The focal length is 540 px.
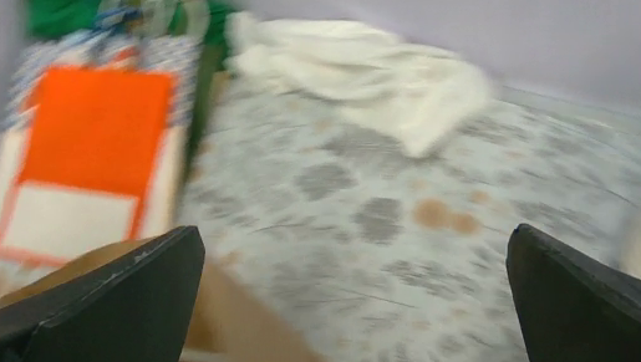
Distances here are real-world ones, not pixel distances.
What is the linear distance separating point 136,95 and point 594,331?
699mm

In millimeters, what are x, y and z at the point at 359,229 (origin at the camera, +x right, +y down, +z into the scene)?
(46, 56, 627)

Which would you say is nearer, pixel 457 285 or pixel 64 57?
pixel 457 285

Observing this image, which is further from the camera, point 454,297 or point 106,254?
point 454,297

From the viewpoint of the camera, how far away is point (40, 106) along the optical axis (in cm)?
75.8

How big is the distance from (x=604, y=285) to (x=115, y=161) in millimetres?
692

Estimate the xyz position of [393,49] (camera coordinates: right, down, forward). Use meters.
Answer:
(0.093, -0.165, 0.667)

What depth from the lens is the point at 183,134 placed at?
2.313 feet

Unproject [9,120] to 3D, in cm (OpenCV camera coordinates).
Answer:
(-43.6, -8.6, 78.0)

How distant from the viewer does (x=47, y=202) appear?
0.726 metres

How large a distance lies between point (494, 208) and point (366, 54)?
247 millimetres

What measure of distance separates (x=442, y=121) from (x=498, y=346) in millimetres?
258

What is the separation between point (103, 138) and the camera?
71.9 centimetres

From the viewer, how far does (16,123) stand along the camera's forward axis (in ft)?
2.536

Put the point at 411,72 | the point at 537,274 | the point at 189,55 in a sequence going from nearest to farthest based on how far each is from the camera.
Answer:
1. the point at 537,274
2. the point at 411,72
3. the point at 189,55

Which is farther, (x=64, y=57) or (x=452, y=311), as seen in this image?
(x=64, y=57)

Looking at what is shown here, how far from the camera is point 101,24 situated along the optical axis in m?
0.776

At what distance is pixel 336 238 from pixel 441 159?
158mm

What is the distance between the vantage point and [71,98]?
74.4 centimetres

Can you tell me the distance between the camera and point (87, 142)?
0.726 meters

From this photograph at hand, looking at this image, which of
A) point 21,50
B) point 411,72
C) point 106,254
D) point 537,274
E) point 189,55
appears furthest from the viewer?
point 21,50

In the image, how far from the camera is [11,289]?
701 mm

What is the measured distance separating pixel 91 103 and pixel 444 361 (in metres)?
0.551
